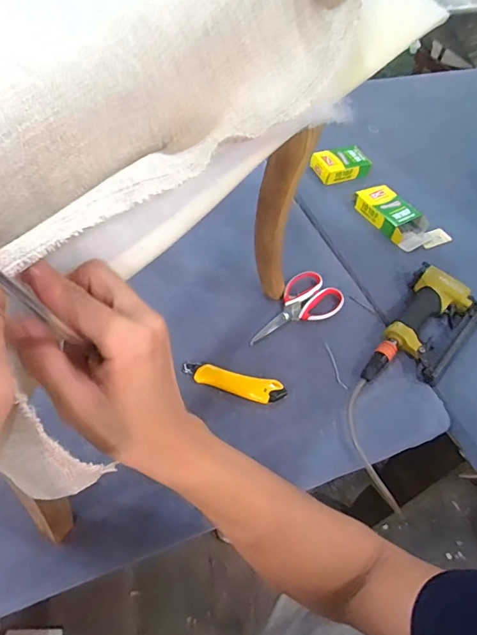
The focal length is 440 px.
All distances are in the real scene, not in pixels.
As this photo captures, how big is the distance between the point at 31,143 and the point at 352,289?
662 mm

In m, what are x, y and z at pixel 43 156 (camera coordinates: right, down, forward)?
(-0.106, -0.087, 0.237)

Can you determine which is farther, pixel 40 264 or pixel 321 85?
pixel 321 85

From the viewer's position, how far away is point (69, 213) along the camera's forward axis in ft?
0.73

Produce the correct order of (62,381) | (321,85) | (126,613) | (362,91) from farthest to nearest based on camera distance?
(362,91) > (126,613) > (321,85) > (62,381)

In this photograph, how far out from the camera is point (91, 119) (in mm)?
251

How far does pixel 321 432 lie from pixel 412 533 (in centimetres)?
87.3

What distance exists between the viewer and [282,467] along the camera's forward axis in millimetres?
600

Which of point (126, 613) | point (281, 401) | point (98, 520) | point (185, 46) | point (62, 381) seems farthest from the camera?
point (126, 613)

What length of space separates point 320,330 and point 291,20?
488 millimetres

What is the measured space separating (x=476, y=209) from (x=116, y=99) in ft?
2.94

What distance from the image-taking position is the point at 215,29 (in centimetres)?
30.0

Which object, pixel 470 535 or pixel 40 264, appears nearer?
pixel 40 264

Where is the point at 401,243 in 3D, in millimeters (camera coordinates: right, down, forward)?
(318, -144, 850)

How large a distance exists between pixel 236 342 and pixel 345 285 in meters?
0.24

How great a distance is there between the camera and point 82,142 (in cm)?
25.2

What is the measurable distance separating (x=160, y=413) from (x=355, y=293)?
0.60m

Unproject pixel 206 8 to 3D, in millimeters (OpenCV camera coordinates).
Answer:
(-22, -208, 293)

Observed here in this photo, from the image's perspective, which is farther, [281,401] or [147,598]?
[147,598]

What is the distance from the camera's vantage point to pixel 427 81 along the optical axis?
50.89 inches

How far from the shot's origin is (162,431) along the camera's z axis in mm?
269

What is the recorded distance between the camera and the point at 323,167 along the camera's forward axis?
0.94 meters

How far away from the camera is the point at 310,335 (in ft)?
2.43
